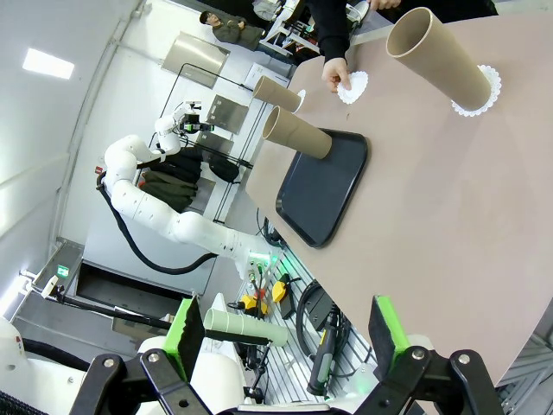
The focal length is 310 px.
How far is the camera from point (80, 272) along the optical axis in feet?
15.56

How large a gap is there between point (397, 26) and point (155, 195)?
420.1cm

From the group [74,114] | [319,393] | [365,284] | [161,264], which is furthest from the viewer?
[161,264]

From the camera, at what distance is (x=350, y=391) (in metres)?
0.61

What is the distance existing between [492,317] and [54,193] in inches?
182.71

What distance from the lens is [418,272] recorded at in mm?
412

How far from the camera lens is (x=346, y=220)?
2.001 ft

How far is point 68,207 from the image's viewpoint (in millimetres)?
4010

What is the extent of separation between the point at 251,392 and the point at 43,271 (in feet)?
13.83

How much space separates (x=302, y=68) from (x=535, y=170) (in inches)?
41.16

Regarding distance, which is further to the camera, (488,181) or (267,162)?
(267,162)

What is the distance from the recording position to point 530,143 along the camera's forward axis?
0.953 feet

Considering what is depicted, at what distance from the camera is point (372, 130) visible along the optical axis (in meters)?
0.62

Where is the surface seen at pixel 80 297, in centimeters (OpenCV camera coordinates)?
(-347.5, 141.6, 464.1)

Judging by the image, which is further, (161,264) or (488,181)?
(161,264)

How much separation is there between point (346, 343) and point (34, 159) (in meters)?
3.68

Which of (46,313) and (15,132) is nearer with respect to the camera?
(15,132)

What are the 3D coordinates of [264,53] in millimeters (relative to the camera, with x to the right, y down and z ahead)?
(-182, -2345, 4046)

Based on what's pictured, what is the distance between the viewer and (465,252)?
0.35 m

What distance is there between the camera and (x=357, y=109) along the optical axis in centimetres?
69.7

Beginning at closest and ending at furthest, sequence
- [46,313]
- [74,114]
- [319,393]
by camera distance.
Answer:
[319,393] → [46,313] → [74,114]

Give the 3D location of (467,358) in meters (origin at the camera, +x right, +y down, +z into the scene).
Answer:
(0.063, 0.047, 0.083)

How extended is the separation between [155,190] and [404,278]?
4.14 meters
